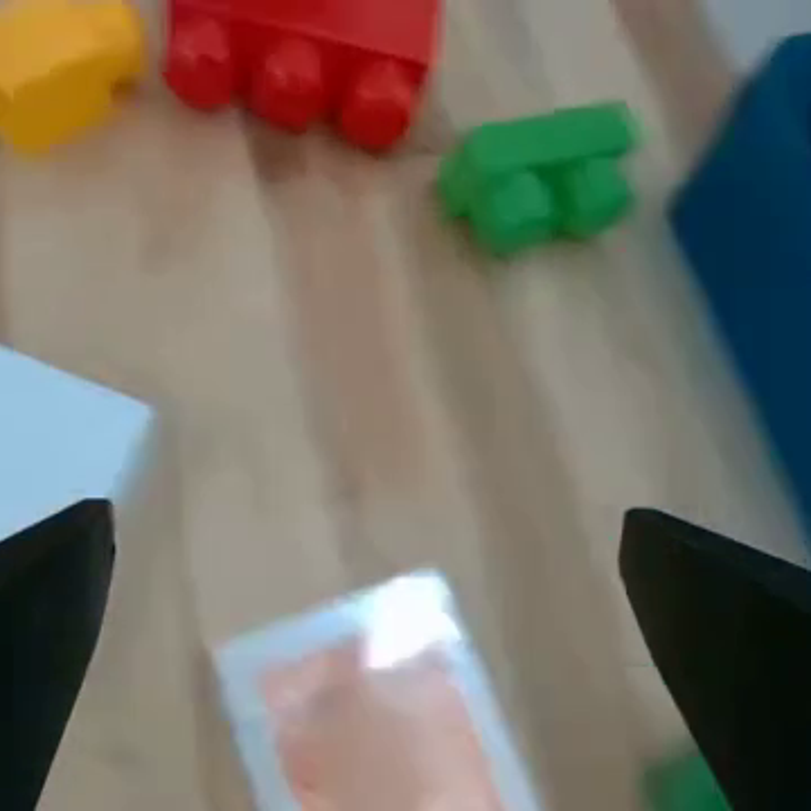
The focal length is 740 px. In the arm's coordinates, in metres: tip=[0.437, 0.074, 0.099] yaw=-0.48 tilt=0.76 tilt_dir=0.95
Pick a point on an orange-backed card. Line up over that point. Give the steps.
Orange-backed card: at (363, 710)
Spot straight below the gripper: (300, 613)
Offset right in the picture ≈ 0.016 m
Offset up in the picture ≈ -0.024 m
Picture right, in the arm's axes = (cos(yaw), sin(yaw)) = (cos(-0.48), sin(-0.48)) = (0.887, -0.462)
Picture up, in the arm's axes = (-sin(yaw), cos(yaw)) = (0.462, 0.887)
Move = offset right × picture right + offset up × picture up = 0.016 × (0.887, -0.462) + (-0.024) × (0.462, 0.887) = (0.003, -0.029) m
Target = tip + move = (0.437, 0.074) + (0.003, -0.029) = (0.440, 0.045) m
Distance to move = √(0.003² + (-0.029)²) = 0.029 m
Already lined up (within 0.02 m)? 0.029 ≥ 0.02, so no
